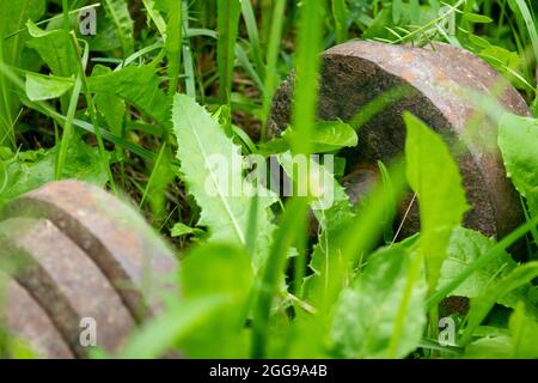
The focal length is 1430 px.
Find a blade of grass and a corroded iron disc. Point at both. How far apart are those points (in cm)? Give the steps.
Blade of grass: at (92, 107), depth ≈ 96.6 cm
Corroded iron disc: at (427, 102), depth ≈ 96.4 cm
Gap across the image ≈ 22.6 cm
Depth gap = 96.6 − 96.4 = 0.2 cm
Distance = √(gap across the image² + depth gap²) = √(22.6² + 0.2²) = 22.6 cm
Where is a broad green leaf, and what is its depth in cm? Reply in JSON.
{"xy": [433, 192], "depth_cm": 78.3}
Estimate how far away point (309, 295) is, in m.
0.906
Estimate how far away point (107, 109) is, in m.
1.027
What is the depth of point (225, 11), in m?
1.059
